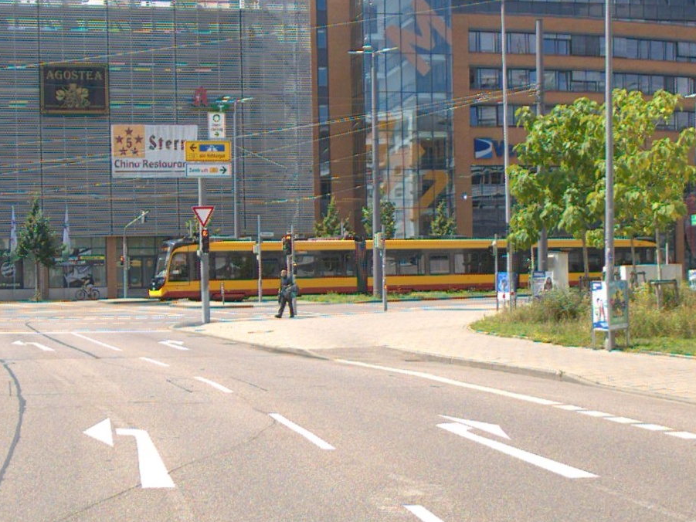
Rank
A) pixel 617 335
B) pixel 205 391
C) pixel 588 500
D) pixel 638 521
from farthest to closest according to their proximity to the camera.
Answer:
pixel 617 335
pixel 205 391
pixel 588 500
pixel 638 521

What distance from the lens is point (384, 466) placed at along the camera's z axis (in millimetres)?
10541

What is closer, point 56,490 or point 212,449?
point 56,490

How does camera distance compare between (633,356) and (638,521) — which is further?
(633,356)

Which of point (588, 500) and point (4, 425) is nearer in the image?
point (588, 500)

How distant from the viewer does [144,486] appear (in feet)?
30.6

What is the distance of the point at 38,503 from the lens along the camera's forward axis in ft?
28.1

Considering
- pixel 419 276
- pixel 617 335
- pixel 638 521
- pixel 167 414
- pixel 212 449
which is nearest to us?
pixel 638 521

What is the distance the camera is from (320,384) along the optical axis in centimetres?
1916

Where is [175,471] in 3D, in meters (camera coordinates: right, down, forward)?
(-1.42, 1.65, 10.18)

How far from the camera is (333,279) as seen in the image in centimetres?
7438

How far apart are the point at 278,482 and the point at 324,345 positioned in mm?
19278

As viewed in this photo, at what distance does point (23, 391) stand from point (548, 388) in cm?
764

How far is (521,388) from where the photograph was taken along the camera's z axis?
18538 millimetres

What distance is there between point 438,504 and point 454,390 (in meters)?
9.38

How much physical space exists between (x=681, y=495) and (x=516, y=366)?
493 inches

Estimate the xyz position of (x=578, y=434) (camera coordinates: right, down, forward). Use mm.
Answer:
(2317, 1669, 12773)

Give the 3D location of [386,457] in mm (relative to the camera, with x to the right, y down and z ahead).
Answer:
(334, 1653, 11045)

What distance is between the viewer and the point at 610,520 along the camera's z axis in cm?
809

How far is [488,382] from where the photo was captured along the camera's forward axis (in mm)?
19570

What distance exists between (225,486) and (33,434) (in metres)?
4.07

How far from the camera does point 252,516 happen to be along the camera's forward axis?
324 inches

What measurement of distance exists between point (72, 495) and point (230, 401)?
7434 mm
